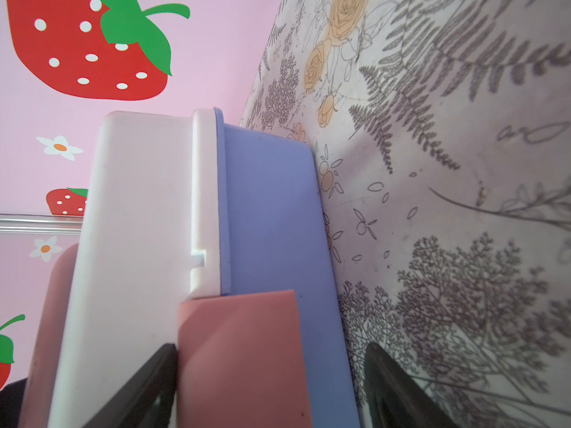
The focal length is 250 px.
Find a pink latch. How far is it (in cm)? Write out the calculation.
Location: (243, 366)
Endpoints: (178, 376), (304, 366)
Size in pixels = √((304 - 178)² + (376 - 366)²) = 126 px
Real size ≈ 4.7 cm
Depth = focal length × real size / size in pixels = 250 × 4.7 / 126 = 9.3 cm
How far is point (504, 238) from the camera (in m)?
0.074
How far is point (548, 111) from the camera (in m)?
0.067
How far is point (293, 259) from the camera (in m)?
0.135
